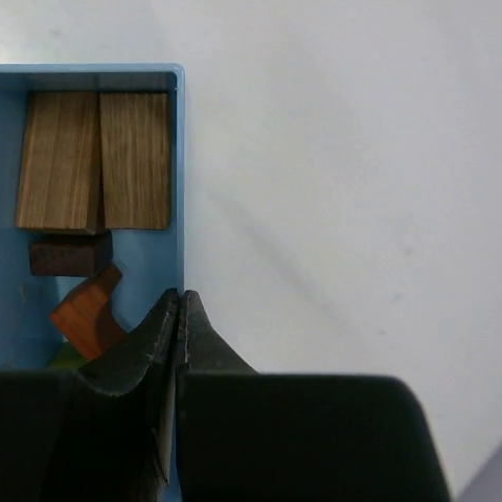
In the picture, is the dark block seen at column 58, row 255 further left or further right than the tan wood block seen at column 135, row 119?
Options: left | right
Answer: left
Compared with 5 centimeters, is the tan wood block seen at column 135, row 119 wider?
Options: Yes | No
Answer: No
To place the tan wood block seen at column 135, row 119 at the dark block seen at column 58, row 255, would a person move it down or up in the picture?
Options: down | up
Answer: down
